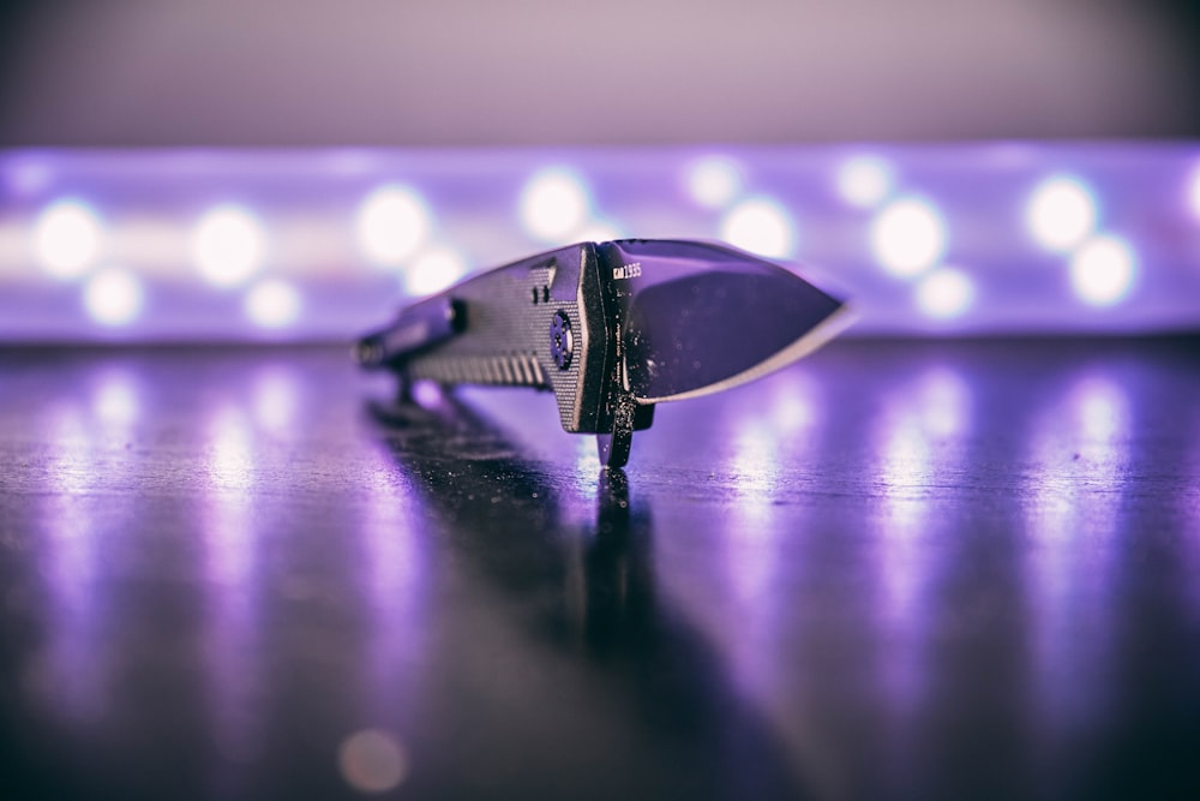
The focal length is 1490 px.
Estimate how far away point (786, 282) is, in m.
0.332
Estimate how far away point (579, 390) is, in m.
0.365
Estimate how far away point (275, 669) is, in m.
0.267
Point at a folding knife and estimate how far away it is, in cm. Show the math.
Pixel: (610, 329)
Endpoints: (354, 347), (844, 311)
Apparent size = √((844 - 354)² + (347 - 311)²) = 491 px
Physical size ≈ 12.0 cm
Distance from the camera = focal length × physical size / apparent size = 1490 × 12.0 / 491 = 36.4 cm
